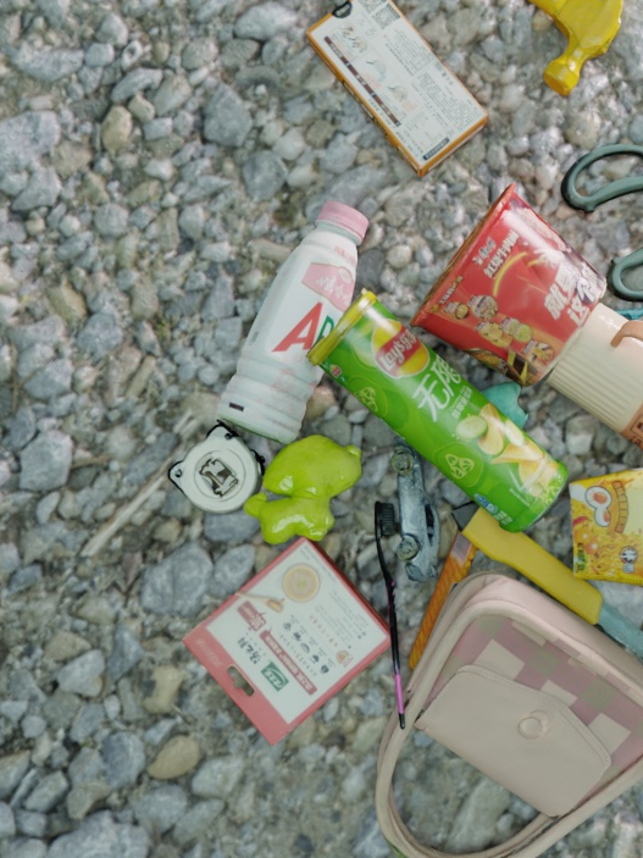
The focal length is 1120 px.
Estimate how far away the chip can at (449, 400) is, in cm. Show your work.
Edge pixels: (337, 324), (548, 508)
True span across the view ≈ 21.8 cm
Apparent span = √((548 - 337)² + (508 - 324)²) = 280 px
Distance from the camera = focal length · true span / apparent span = 1120 · 21.8 / 280 = 87.2 cm
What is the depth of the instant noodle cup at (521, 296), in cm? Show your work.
Edge pixels: (515, 186), (416, 326)
True span across the view ≈ 13.5 cm
Apparent span = √((515 - 416)² + (326 - 186)²) = 171 px
Distance from the camera = focal length · true span / apparent span = 1120 · 13.5 / 171 = 88.4 cm
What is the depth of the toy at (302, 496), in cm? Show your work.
Edge pixels: (331, 439), (270, 544)
True span across the view ≈ 9.7 cm
Apparent span = √((331 - 270)² + (544 - 439)²) = 121 px
Distance from the camera = focal length · true span / apparent span = 1120 · 9.7 / 121 = 89.8 cm
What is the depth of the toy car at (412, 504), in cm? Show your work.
Edge pixels: (410, 448), (419, 581)
True span across the view ≈ 10.8 cm
Apparent span = √((419 - 410)² + (581 - 448)²) = 133 px
Distance from the camera = focal length · true span / apparent span = 1120 · 10.8 / 133 = 90.9 cm
